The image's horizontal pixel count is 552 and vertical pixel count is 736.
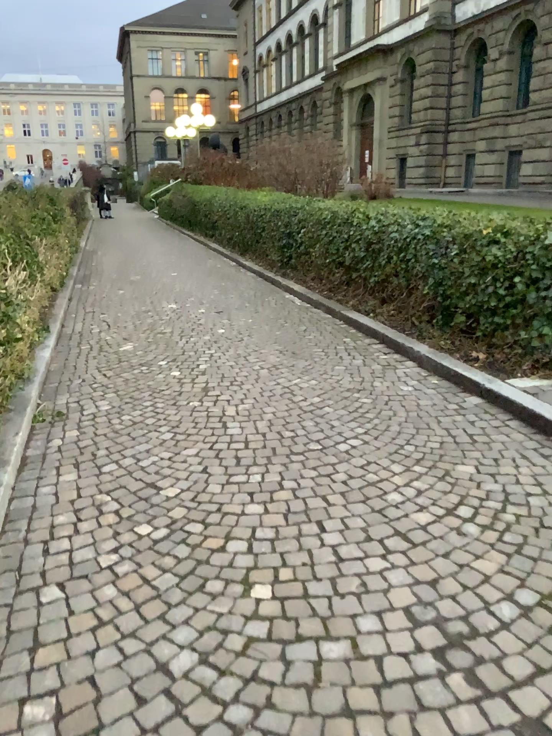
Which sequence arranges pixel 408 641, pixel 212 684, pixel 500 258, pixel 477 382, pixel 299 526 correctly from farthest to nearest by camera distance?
pixel 500 258
pixel 477 382
pixel 299 526
pixel 408 641
pixel 212 684

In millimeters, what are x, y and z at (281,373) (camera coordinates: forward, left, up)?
(4699, -54, -107)

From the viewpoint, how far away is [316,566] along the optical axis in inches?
94.3

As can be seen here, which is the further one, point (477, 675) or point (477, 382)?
point (477, 382)

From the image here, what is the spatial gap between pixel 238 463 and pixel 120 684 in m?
1.55

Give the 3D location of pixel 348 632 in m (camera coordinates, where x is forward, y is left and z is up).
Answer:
(2.04, -0.24, -0.91)

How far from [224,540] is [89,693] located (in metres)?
0.87

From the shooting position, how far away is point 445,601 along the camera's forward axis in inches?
86.0

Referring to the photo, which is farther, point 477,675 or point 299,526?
point 299,526

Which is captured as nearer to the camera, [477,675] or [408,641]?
[477,675]

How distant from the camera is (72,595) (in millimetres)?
2252

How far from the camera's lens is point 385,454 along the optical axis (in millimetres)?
3375

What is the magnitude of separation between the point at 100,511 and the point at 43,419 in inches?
52.4

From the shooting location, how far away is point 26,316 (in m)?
4.93

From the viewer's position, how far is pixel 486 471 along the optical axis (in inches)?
124

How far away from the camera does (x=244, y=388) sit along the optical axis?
4418 millimetres

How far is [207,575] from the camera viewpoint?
2.36 m

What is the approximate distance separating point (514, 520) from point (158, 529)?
62.1 inches

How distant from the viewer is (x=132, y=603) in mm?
2199

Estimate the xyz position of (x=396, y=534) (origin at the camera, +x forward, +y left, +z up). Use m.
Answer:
(2.60, -0.52, -0.75)

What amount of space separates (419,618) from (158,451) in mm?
1833

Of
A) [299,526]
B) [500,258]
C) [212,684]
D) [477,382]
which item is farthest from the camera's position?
[500,258]

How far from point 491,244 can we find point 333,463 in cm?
258
